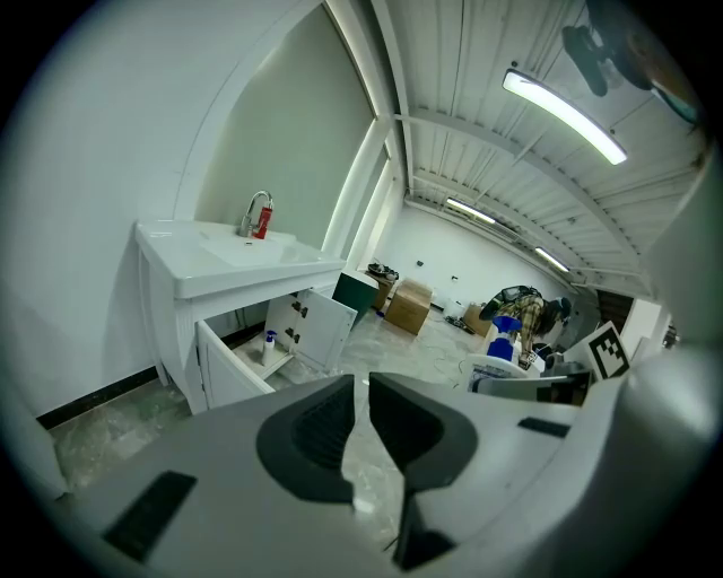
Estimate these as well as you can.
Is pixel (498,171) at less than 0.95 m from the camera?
no
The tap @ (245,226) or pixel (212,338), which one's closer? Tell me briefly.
It looks like pixel (212,338) is nearer.
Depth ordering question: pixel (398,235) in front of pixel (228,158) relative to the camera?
no
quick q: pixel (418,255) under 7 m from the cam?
yes
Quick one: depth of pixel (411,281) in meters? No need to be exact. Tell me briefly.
Depth: 3.2 m.
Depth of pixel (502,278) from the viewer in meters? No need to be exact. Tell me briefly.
Its depth is about 4.4 m.
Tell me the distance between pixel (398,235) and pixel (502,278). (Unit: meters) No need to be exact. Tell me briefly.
The distance is about 3.5 m.
